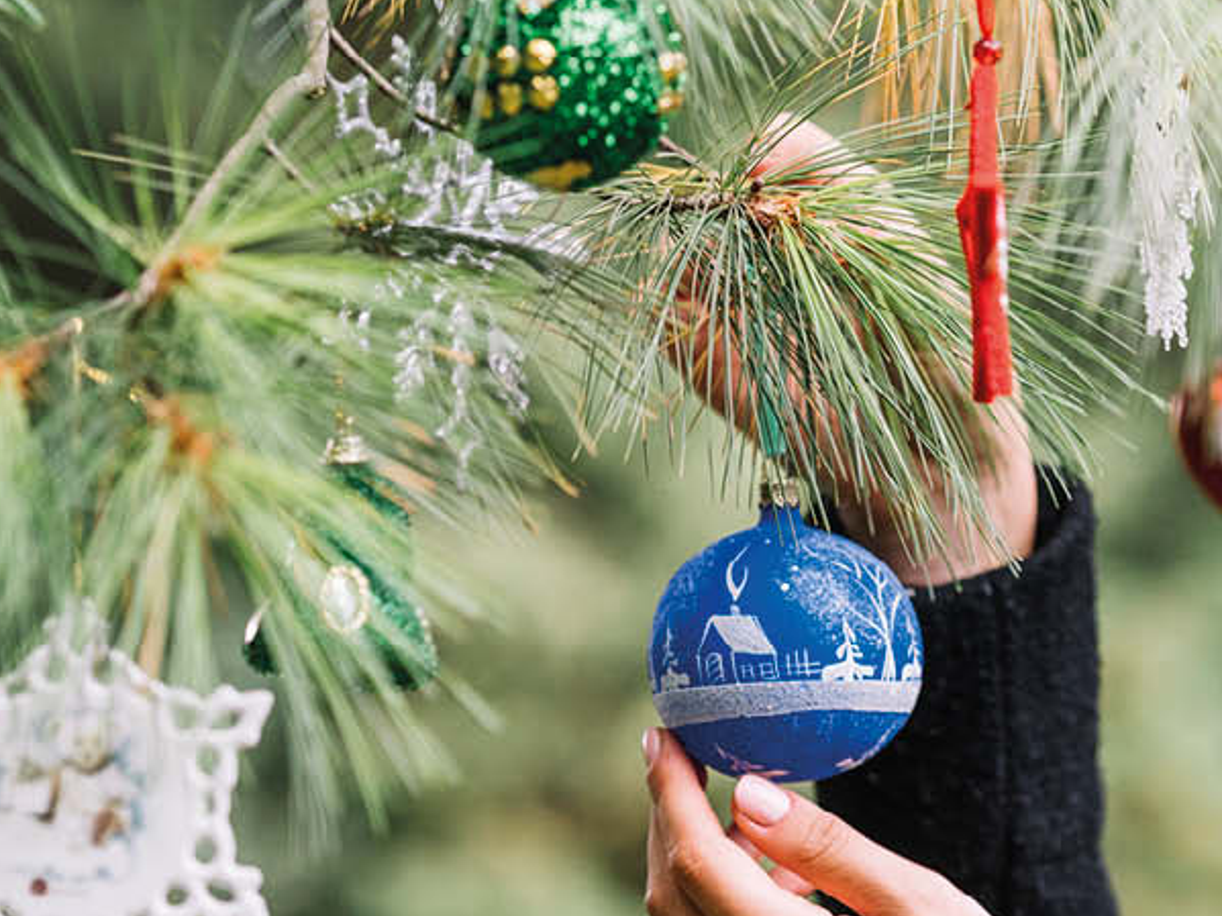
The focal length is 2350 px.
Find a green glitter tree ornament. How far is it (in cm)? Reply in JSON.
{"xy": [358, 582], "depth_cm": 51.1}
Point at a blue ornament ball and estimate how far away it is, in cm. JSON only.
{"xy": [784, 653], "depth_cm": 59.1}
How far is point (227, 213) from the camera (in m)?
0.482
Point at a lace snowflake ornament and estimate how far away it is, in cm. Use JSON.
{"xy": [80, 806], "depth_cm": 53.3}
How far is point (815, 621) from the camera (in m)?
0.593
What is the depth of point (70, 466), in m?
0.463
